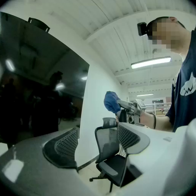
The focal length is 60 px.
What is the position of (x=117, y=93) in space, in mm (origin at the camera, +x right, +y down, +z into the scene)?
(810, -183, 2344)

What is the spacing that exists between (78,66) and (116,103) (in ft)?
1.42

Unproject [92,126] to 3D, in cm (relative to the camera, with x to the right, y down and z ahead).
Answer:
(-10.5, 58.0, 110.4)

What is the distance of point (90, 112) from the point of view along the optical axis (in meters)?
1.10

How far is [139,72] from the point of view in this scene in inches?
79.56

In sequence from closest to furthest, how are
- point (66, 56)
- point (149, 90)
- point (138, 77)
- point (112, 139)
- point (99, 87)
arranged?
point (66, 56)
point (112, 139)
point (99, 87)
point (138, 77)
point (149, 90)

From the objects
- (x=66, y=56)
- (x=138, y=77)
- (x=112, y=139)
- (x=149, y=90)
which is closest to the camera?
(x=66, y=56)

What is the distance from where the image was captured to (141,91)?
12.104 ft

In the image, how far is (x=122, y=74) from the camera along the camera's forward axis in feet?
6.87

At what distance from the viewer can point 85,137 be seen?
0.93 meters

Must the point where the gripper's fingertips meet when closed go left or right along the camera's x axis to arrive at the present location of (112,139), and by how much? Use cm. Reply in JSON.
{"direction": "right", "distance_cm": 21.8}

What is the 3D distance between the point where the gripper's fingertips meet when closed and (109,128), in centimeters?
86.6

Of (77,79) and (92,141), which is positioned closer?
(77,79)

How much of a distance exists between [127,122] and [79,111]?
1.146 feet

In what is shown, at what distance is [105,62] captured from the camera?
5.829ft

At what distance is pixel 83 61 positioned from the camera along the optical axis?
0.49 m

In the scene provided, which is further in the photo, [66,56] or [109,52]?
[109,52]

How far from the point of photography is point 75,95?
429 millimetres

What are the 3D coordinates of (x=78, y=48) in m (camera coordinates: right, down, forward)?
(-0.392, -1.008, 0.910)

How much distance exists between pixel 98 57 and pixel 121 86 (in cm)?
200.8

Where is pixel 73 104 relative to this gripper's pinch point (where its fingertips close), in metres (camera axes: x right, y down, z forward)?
(-0.191, -0.001, 0.296)

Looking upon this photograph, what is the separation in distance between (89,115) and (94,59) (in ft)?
4.27

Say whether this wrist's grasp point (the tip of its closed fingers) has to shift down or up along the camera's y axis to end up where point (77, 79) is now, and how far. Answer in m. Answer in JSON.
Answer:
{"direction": "up", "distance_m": 0.202}

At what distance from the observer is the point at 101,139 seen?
0.71 meters

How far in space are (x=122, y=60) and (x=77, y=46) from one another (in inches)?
58.33

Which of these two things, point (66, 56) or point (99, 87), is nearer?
point (66, 56)

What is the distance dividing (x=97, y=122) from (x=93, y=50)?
5.952 feet
